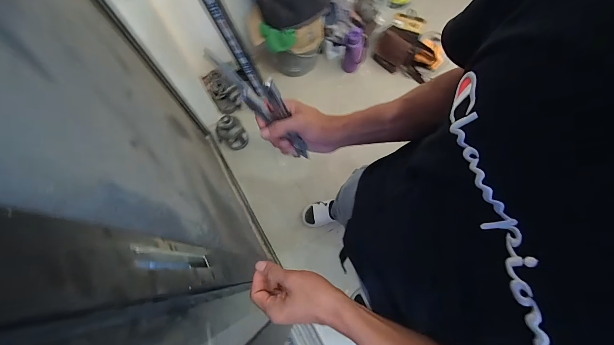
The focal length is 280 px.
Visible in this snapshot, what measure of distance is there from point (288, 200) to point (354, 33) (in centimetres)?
89.0

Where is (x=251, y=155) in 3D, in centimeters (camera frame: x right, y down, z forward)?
(-29.5, -9.0, 149.8)

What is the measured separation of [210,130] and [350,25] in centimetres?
97.6

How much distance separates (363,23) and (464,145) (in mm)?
1605

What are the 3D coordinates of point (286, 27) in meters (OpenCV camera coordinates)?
(-0.094, -0.653, 1.272)

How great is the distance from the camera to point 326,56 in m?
1.603

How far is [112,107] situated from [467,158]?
0.490 m

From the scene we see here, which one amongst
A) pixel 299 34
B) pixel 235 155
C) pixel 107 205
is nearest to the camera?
pixel 107 205

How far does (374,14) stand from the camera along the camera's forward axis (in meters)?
1.603

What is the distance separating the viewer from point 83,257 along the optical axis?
0.664ft

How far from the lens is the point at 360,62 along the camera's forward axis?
1.544 meters

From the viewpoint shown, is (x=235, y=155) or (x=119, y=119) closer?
(x=119, y=119)

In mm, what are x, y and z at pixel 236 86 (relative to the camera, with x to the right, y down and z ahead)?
(-374, -460, 1517)

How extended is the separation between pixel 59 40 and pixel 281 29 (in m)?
1.048

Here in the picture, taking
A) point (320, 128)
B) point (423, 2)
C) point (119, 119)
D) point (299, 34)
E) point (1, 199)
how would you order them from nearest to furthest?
point (1, 199), point (320, 128), point (119, 119), point (299, 34), point (423, 2)

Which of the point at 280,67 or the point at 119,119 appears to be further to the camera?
the point at 280,67

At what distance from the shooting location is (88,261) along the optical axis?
20.6cm

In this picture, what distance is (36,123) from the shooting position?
25.3cm

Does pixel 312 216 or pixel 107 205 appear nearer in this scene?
pixel 107 205

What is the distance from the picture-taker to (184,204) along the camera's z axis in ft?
1.774

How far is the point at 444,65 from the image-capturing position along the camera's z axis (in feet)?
5.262

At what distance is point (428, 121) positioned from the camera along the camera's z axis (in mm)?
418

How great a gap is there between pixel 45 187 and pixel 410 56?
165.5 centimetres
